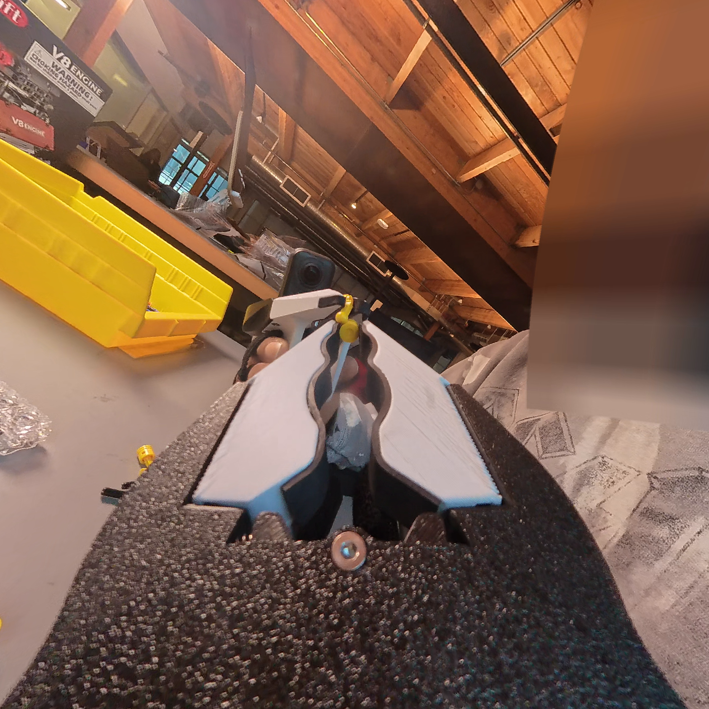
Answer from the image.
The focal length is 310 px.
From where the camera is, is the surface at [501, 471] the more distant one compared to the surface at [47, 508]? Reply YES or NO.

NO

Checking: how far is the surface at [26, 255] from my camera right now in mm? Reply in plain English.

Roughly 297 mm.

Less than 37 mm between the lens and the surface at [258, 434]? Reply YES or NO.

NO

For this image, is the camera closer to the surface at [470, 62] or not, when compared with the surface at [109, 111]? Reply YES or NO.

YES

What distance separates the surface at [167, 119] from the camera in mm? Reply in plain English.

4702 mm from the camera.

